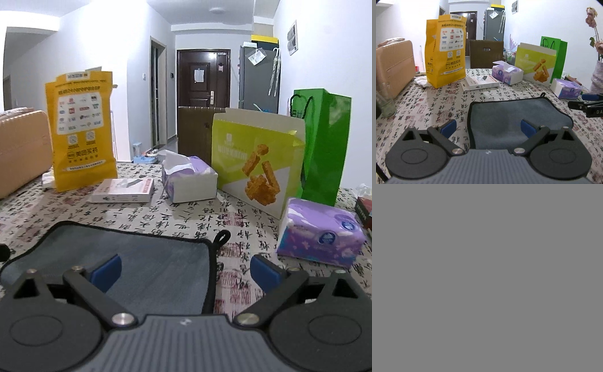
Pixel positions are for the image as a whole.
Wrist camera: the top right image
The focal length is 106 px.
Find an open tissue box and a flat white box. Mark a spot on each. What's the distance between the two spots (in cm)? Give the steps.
Open tissue box: pixel (508, 73), depth: about 45.6 cm
Flat white box: pixel (482, 83), depth: about 42.6 cm
Difference in the image plane: about 12.0 cm
Depth difference = 45.6 - 42.6 = 3.0 cm
Straight-line distance = sqrt(difference in the image plane^2 + depth difference^2) = sqrt(12.0^2 + 3.0^2) = 12.4 cm
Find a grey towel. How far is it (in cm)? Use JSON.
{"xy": [512, 113], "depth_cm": 29.3}
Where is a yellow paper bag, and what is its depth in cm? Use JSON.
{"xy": [445, 56], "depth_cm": 36.6}
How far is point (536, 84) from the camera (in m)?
0.51
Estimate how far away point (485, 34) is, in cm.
263.7
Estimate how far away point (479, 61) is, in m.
1.15
